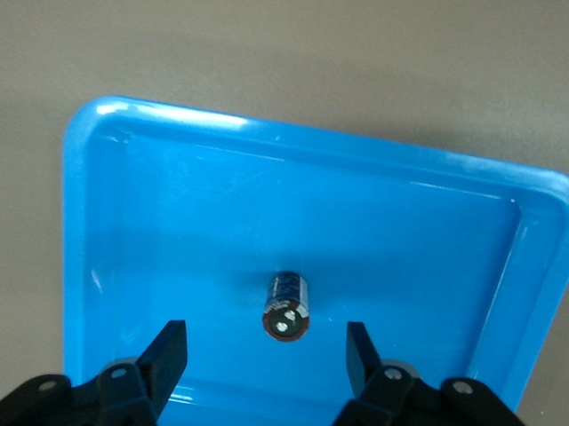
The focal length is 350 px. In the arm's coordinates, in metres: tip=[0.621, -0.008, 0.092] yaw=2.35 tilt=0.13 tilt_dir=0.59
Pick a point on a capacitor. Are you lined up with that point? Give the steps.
Capacitor: at (286, 306)
Spot straight below the gripper: (273, 296)
Offset right in the picture ≈ 0.009 m
Offset up in the picture ≈ -0.003 m
Picture right, in the arm's axes = (cos(yaw), sin(yaw)) = (cos(2.35), sin(2.35)) = (-0.703, 0.711)
Picture up, in the arm's axes = (-sin(yaw), cos(yaw)) = (-0.711, -0.703)
Move = offset right × picture right + offset up × picture up = 0.009 × (-0.703, 0.711) + (-0.003) × (-0.711, -0.703) = (-0.004, 0.009) m
New position = tip + move = (0.621, -0.008) + (-0.004, 0.009) = (0.617, 0.001) m
Distance to move = √((-0.004)² + 0.009²) = 0.010 m
Lined up (within 0.02 m)? 0.010 < 0.02, so yes
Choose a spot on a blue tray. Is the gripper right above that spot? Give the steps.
Blue tray: at (179, 214)
Spot straight below the gripper: (273, 296)
Offset right in the picture ≈ -0.069 m
Offset up in the picture ≈ 0.046 m
Picture right, in the arm's axes = (cos(yaw), sin(yaw)) = (cos(2.35), sin(2.35)) = (-0.703, 0.711)
Picture up, in the arm's axes = (-sin(yaw), cos(yaw)) = (-0.711, -0.703)
Move = offset right × picture right + offset up × picture up = -0.069 × (-0.703, 0.711) + 0.046 × (-0.711, -0.703) = (0.016, -0.081) m
New position = tip + move = (0.621, -0.008) + (0.016, -0.081) = (0.637, -0.089) m
Distance to move = √(0.016² + (-0.081)²) = 0.083 m
Lined up (within 0.02 m)? 0.083 ≥ 0.02, so no
